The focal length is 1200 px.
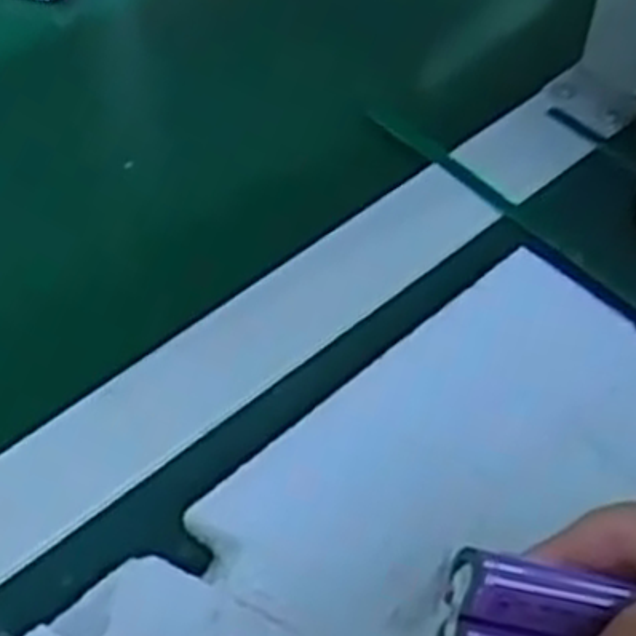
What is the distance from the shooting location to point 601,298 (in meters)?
0.474

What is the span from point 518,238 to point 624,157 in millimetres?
76

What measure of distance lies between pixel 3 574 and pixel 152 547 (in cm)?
4.9

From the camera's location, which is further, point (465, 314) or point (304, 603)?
point (465, 314)

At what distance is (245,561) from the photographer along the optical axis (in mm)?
391

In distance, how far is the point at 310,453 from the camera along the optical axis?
1.380 ft

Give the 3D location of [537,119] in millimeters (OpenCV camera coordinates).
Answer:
(100, -91, 556)

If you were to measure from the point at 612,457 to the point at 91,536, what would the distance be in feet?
0.604

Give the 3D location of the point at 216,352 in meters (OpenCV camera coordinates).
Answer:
(-0.039, 0.013, 0.465)

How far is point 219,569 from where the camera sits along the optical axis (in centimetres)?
39.2

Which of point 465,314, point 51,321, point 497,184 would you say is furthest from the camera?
point 51,321

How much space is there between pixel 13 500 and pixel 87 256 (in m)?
0.201

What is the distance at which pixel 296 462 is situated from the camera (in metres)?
0.417

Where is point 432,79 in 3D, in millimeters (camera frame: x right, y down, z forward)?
(131, -274, 1381)

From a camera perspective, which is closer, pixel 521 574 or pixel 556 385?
pixel 521 574

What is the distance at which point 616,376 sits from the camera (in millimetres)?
450

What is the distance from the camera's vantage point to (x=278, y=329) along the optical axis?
1.554 ft

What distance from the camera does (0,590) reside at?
39.1 centimetres

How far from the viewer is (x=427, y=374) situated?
0.443m

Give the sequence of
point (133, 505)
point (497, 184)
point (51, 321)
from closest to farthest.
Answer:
point (133, 505) < point (497, 184) < point (51, 321)

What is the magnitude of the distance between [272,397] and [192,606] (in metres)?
0.095

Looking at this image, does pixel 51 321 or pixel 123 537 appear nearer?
pixel 123 537

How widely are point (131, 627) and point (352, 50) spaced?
0.986 m
